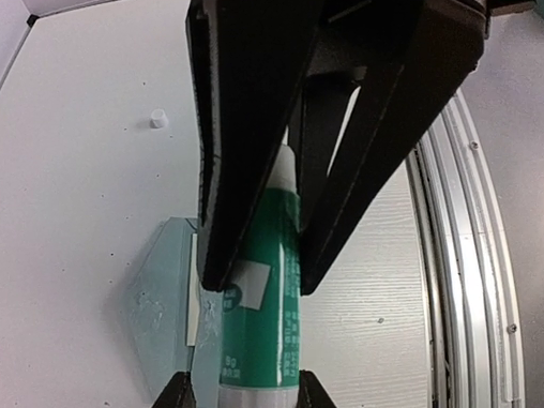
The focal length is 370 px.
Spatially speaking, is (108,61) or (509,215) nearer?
(509,215)

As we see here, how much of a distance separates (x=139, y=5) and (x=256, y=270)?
2.353 feet

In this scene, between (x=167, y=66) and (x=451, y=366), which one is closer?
(x=451, y=366)

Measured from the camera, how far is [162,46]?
55.8 centimetres

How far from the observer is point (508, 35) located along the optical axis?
0.546m

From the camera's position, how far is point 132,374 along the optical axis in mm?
359

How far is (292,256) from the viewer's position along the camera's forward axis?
0.287 feet

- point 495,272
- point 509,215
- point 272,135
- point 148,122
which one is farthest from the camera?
point 148,122

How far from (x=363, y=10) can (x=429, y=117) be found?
0.030 m

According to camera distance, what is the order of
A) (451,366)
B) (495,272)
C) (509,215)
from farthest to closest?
(509,215) → (495,272) → (451,366)

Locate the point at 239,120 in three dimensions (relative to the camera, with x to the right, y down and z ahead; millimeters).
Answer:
(-6, -14, 62)

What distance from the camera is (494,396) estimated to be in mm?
321

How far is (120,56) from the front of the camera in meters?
0.556

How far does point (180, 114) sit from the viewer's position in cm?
49.6

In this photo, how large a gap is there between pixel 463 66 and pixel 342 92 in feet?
0.165

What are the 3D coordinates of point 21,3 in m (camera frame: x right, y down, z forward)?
(-0.571, -0.468, 0.613)

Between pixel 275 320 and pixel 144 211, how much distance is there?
39.4 cm

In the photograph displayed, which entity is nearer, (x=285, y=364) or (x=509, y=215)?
(x=285, y=364)

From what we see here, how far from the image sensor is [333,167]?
0.083 m

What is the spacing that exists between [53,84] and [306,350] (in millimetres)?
591

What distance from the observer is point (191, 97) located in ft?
1.664

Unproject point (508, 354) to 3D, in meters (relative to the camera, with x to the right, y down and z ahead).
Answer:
(0.276, 0.173, 0.338)
